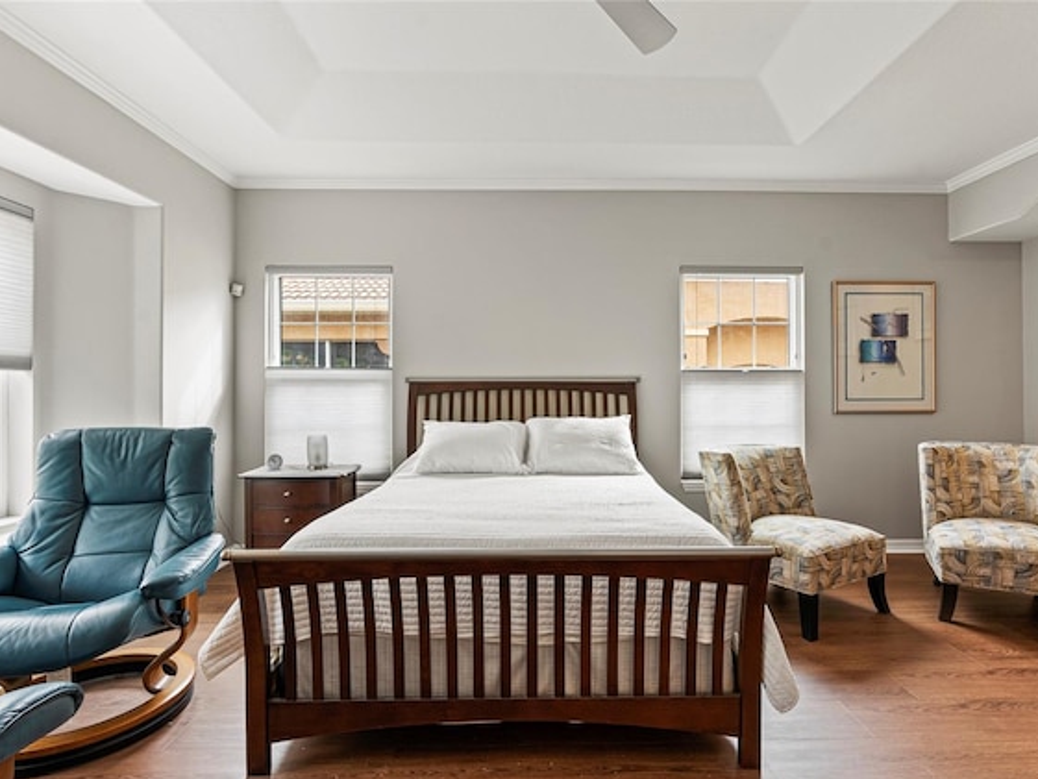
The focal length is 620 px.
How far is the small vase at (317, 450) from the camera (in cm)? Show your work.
Edges: (316, 433), (317, 470)
Physical span ≈ 23.8 cm
Span in the image = √((317 - 316)² + (470 - 433)²) = 37 px
Depth = focal length · physical span / span in the image = 620 · 23.8 / 37 = 398.8 cm
